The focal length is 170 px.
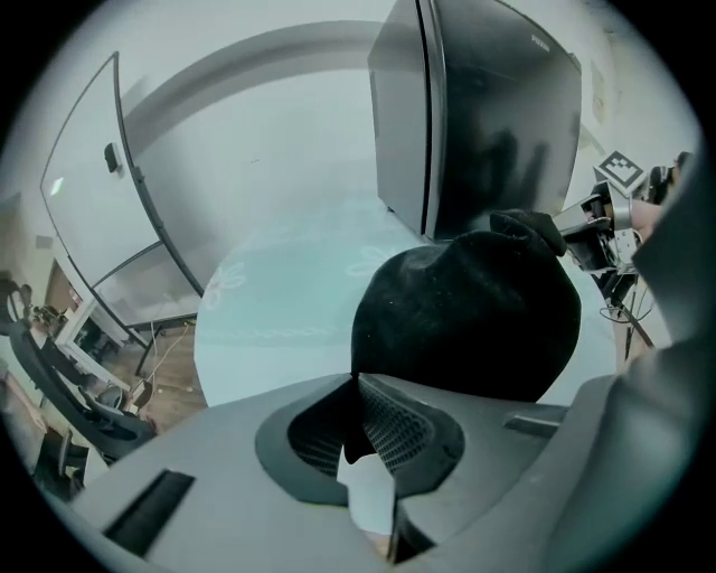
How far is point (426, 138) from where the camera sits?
0.631ft

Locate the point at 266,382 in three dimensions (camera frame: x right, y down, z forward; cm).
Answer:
(-9.6, 10.0, 15.2)

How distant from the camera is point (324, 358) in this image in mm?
171

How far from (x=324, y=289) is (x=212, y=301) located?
21.9 centimetres

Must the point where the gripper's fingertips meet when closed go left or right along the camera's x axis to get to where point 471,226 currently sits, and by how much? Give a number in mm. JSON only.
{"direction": "right", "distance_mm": 189}

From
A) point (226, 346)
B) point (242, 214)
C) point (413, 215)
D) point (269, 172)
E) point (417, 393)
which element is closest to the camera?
point (417, 393)

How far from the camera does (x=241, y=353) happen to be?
0.178 metres

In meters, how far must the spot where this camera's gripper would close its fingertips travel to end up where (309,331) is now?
0.111

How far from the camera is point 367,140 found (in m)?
0.578

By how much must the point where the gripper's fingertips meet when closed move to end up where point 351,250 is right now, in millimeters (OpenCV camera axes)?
(-20, -128, 221)

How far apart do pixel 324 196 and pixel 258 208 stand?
12.73 inches

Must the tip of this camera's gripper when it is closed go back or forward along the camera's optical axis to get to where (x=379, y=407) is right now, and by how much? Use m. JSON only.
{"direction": "back", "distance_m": 0.031}

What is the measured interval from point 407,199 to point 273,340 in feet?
1.157

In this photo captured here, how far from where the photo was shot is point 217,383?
14.7 cm

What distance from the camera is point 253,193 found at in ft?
2.113

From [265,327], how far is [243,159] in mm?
789

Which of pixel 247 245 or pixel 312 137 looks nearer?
pixel 247 245

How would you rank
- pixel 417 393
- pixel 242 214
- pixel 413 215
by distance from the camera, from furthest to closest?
pixel 242 214 → pixel 413 215 → pixel 417 393

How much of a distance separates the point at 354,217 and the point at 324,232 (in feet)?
0.360

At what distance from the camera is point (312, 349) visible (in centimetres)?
18.0

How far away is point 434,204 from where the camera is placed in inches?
9.30

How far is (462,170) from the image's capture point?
0.632 feet

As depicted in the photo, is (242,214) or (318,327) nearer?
(318,327)

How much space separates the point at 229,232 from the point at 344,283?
84.9cm

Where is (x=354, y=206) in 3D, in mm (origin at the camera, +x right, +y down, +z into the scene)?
(-13, -278, 545)

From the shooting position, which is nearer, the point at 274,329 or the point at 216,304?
the point at 274,329

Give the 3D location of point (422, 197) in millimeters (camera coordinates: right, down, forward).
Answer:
(111, -156, 261)
